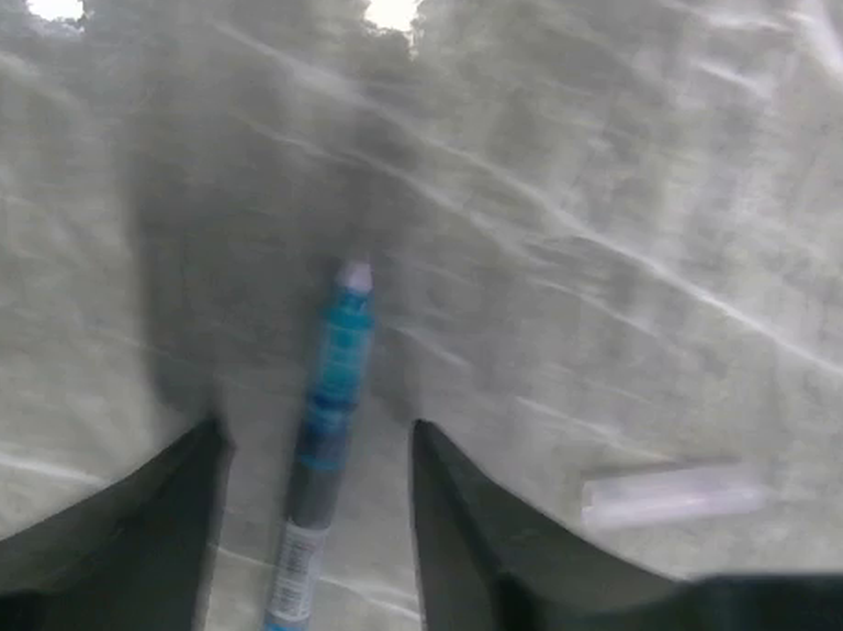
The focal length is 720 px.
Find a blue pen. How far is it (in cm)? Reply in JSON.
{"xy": [338, 373], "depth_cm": 14.1}
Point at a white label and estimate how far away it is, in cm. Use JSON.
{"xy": [298, 565], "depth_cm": 16.3}
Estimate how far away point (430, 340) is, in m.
0.144
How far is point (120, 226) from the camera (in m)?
0.126
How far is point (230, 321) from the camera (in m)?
0.138
